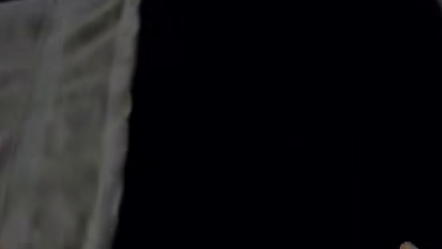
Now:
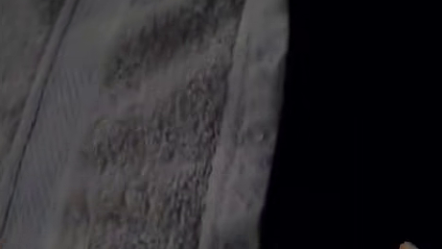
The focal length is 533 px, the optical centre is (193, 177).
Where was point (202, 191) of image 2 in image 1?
[106, 85]
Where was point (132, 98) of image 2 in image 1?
[74, 58]
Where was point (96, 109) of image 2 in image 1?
[58, 65]
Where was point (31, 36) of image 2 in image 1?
[23, 43]
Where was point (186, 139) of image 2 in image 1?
[98, 69]
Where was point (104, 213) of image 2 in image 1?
[65, 102]
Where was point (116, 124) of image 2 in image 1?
[68, 69]
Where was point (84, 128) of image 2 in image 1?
[54, 73]
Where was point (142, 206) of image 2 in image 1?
[81, 95]
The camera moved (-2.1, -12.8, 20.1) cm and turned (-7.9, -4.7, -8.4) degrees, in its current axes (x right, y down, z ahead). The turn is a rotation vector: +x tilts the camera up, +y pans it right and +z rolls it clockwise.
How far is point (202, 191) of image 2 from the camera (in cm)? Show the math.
In image 1: (106, 85)
Lens distortion: small
With the camera's turn undone = (106, 85) rotated by (7.9, 4.7, 8.4) degrees = (168, -1)
Shift in y = -1 − 191 = -192 px
Pixels from centre = -1 − 177 = -178 px
Depth = (focal length × move down − pixels from centre × move ahead) ÷ shift = (533 × (-12.8) − (-178) × 20.1) ÷ (-192) = (-6822.4 − (-3577.8)) ÷ (-192) = -3244.6 ÷ (-192) = 16.9 cm
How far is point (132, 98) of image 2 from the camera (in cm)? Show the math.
In image 1: (74, 58)
Lens distortion: too large to triangulate
Depth by eye ≈ 18.0 cm
